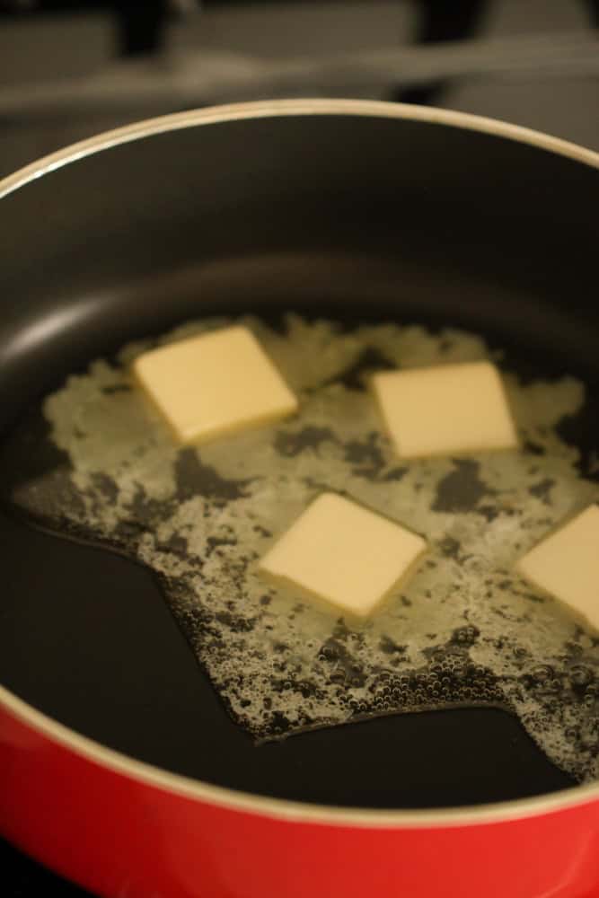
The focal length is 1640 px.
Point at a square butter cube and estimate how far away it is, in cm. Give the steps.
Pixel: (344, 554)
Edges: (268, 552), (418, 558)
Apparent size = sqrt((418 - 268)^2 + (558 - 552)^2) = 150 px
Actual size ≈ 3.9 cm
Distance from the camera = focal length * actual size / apparent size = 1640 * 3.9 / 150 = 42.6 cm
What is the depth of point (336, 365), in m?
0.486
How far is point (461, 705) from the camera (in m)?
0.404
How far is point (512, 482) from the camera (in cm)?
45.6
